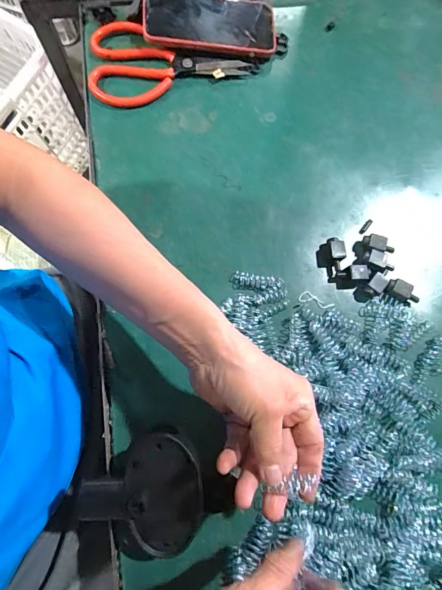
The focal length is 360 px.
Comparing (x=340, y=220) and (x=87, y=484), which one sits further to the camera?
(x=340, y=220)

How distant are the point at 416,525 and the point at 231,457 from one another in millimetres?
208

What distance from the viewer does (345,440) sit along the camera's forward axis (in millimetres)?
351

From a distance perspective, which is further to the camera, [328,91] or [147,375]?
[328,91]

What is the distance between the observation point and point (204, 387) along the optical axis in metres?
0.28

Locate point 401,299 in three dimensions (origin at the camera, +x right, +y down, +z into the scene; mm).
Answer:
(193, 5, 389)

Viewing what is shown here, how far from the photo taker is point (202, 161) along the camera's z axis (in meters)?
0.42

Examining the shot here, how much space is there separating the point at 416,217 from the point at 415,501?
299 mm

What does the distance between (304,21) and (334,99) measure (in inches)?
4.77

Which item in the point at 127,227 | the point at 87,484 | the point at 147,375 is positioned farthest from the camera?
the point at 147,375

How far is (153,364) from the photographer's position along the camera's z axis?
374mm

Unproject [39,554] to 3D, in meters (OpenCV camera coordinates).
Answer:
(-0.188, 0.268, 0.375)

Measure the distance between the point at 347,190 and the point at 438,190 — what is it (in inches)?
4.37

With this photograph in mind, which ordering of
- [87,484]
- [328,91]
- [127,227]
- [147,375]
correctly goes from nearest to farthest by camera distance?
[127,227] < [87,484] < [147,375] < [328,91]

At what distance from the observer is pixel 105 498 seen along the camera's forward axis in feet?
1.02

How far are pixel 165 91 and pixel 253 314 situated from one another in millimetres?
290

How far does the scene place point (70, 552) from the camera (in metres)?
0.38

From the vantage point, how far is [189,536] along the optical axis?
31.2 cm

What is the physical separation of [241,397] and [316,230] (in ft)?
0.77

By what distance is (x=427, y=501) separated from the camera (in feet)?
1.12

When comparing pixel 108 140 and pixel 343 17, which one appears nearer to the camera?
pixel 108 140

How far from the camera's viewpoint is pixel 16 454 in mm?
309

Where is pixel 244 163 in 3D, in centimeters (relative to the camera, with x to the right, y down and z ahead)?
(2.7, -15.6, 43.0)
